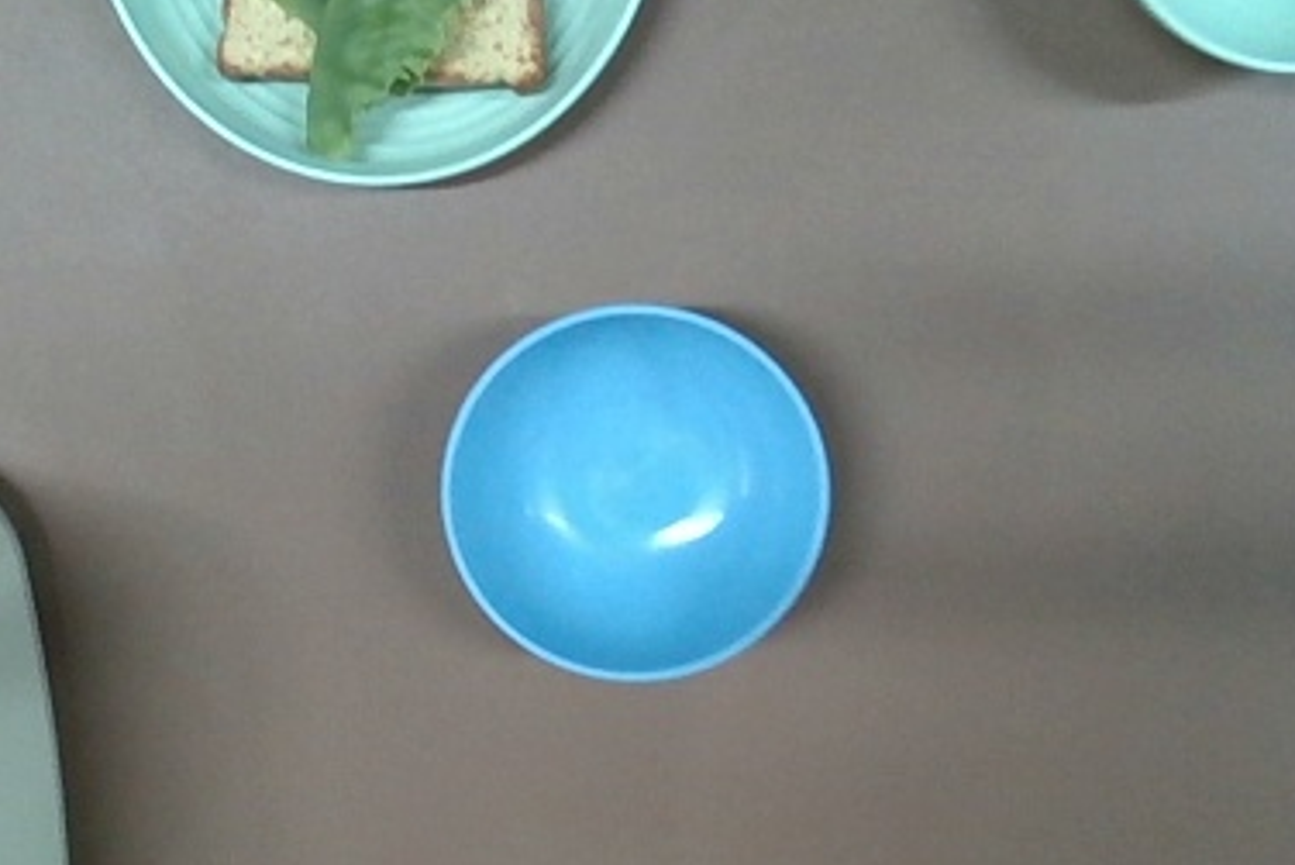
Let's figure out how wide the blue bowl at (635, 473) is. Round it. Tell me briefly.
Something like 14 cm.

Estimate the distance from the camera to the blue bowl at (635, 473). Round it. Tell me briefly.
Maybe 50 cm.

